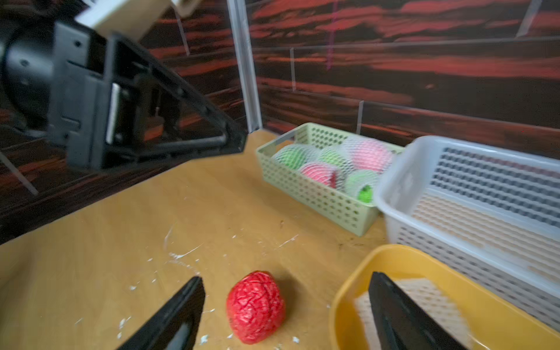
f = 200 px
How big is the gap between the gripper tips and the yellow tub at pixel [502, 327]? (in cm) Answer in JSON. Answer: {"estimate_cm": 27.3}
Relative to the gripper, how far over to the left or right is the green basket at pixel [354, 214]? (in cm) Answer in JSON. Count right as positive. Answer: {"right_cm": 11.9}
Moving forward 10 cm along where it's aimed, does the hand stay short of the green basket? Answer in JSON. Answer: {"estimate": true}
